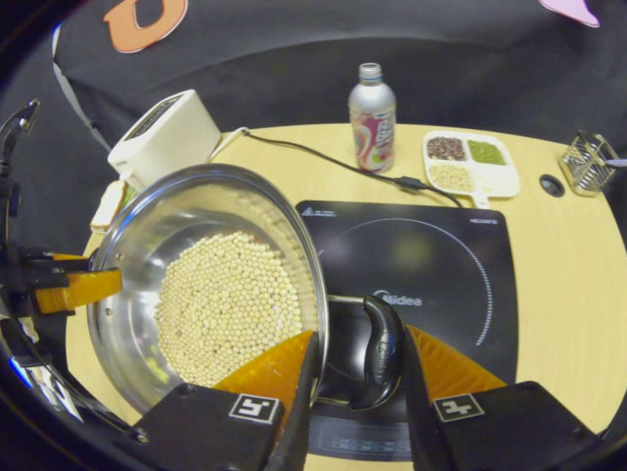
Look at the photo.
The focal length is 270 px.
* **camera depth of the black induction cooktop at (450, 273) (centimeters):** 24.8
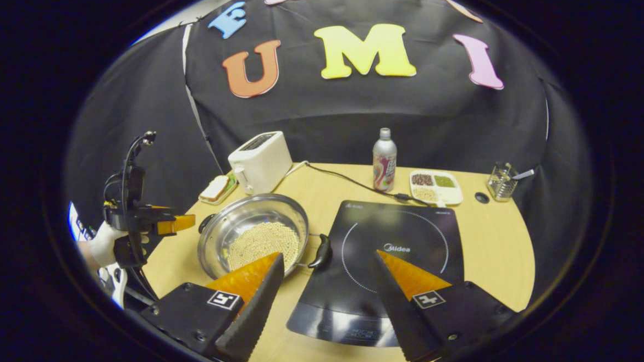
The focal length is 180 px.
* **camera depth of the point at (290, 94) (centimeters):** 63.9
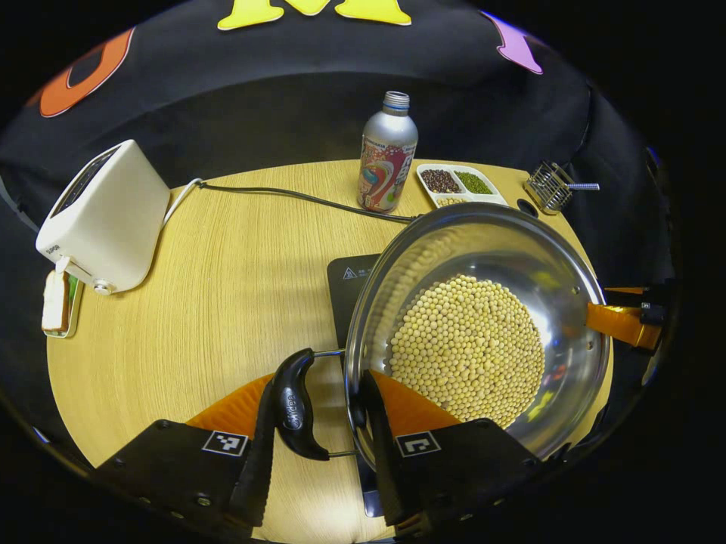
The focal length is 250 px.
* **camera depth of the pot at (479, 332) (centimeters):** 20.0
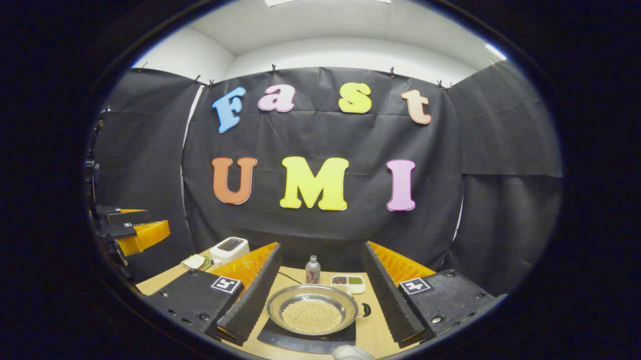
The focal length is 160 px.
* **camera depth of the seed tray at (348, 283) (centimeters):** 59.5
